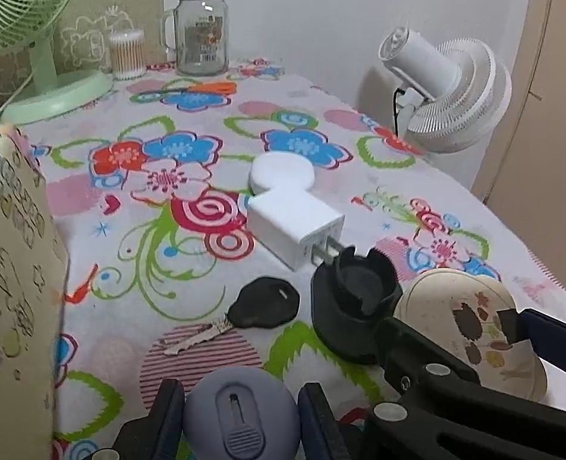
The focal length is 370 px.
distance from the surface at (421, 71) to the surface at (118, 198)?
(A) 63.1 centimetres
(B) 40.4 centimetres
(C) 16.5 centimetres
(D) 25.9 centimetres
(A)
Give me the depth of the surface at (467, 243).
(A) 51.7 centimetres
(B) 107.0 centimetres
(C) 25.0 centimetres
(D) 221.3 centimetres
(C)
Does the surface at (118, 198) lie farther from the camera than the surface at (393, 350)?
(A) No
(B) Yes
(B)
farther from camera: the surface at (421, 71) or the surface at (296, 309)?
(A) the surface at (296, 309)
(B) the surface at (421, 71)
(B)
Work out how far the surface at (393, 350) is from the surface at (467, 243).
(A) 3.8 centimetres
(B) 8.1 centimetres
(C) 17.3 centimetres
(C)
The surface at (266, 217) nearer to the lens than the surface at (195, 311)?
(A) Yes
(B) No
(B)
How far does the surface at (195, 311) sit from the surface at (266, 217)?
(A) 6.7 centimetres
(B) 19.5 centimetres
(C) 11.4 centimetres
(A)
